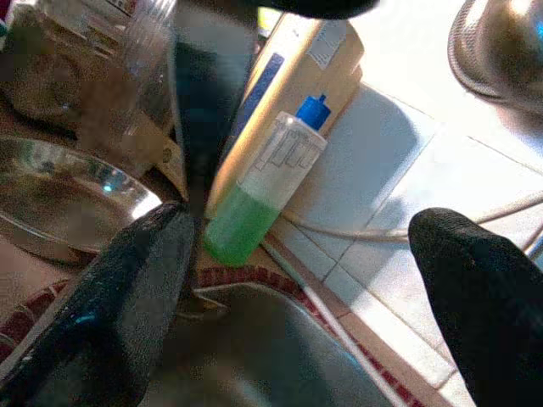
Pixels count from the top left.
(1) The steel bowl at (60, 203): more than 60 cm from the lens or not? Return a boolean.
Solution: false
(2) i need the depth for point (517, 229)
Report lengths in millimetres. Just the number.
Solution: 378
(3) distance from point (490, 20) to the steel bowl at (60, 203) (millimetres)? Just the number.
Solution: 445
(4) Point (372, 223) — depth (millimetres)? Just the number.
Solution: 467
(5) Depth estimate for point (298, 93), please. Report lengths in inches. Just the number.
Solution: 14.6
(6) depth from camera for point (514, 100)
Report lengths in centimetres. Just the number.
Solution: 35.4
